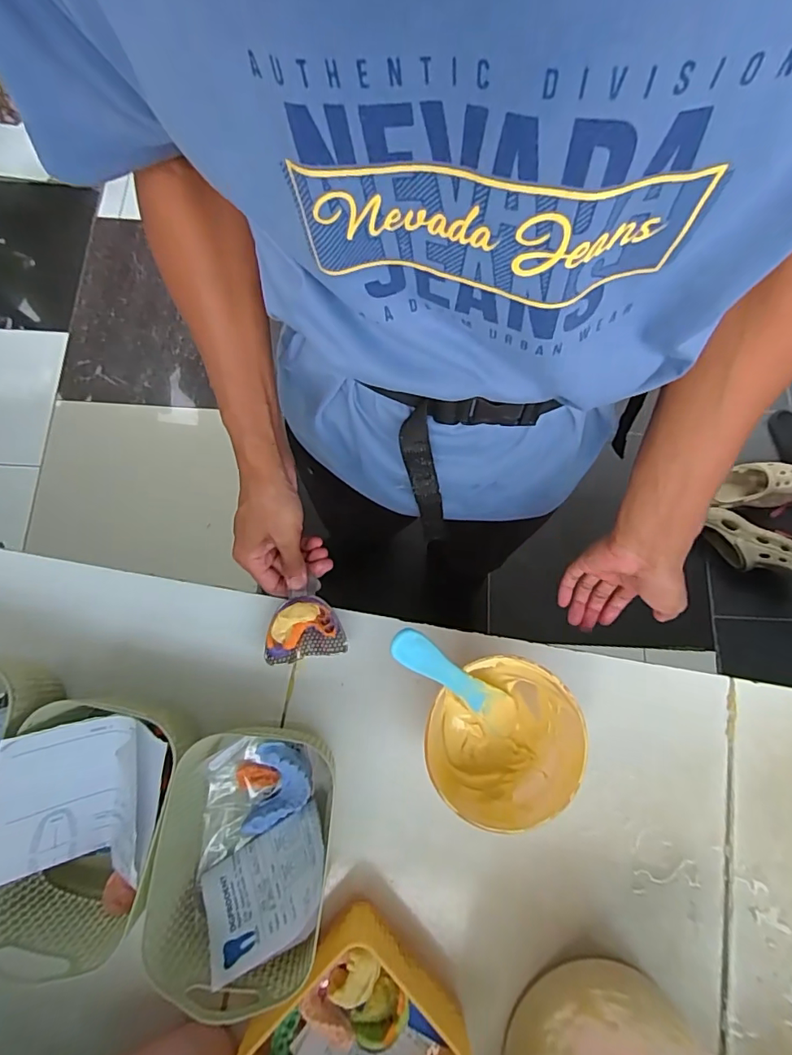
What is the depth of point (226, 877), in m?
0.346
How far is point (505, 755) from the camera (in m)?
0.369
